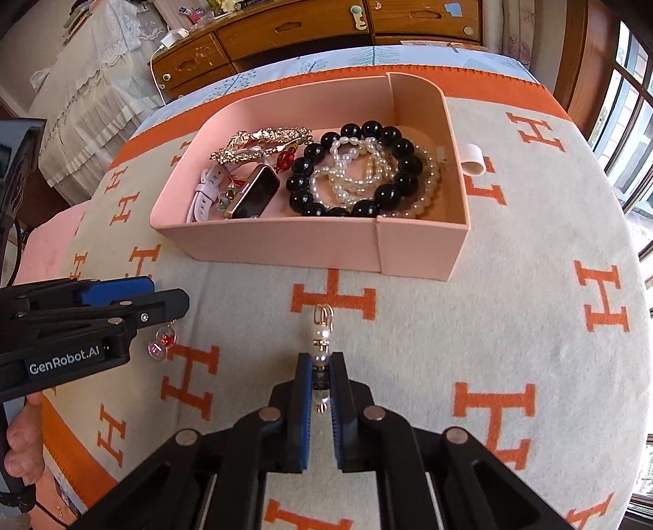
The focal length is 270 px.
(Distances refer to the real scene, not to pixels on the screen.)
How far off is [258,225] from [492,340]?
126mm

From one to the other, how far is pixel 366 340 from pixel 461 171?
0.09 metres

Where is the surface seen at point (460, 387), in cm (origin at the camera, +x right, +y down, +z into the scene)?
(6.4, 5.6, 10.7)

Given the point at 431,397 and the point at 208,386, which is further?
the point at 208,386

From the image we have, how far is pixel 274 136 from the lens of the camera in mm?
193

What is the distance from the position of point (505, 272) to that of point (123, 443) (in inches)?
11.34

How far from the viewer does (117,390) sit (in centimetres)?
15.1

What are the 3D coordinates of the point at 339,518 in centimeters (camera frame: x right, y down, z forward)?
(0.8, 12.4, 8.9)

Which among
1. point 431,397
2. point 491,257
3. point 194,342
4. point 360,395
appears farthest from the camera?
point 194,342

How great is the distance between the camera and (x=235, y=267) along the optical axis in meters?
0.17

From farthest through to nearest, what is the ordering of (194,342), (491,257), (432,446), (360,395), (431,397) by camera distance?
1. (194,342)
2. (491,257)
3. (431,397)
4. (360,395)
5. (432,446)

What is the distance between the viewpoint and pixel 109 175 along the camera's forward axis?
1.076ft

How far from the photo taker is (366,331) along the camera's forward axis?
0.428 ft

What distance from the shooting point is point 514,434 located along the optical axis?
8.8 centimetres

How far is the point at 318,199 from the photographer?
0.17 meters

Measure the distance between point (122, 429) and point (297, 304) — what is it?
0.575ft

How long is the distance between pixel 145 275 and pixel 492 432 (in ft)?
0.86

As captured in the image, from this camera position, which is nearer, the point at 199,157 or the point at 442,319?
the point at 442,319

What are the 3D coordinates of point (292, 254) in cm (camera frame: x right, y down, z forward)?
(-1.8, -0.5, 14.2)

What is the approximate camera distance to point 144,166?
0.936 feet

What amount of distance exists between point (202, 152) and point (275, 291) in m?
0.13

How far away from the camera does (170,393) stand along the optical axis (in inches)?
5.50

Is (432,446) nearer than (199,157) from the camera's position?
Yes
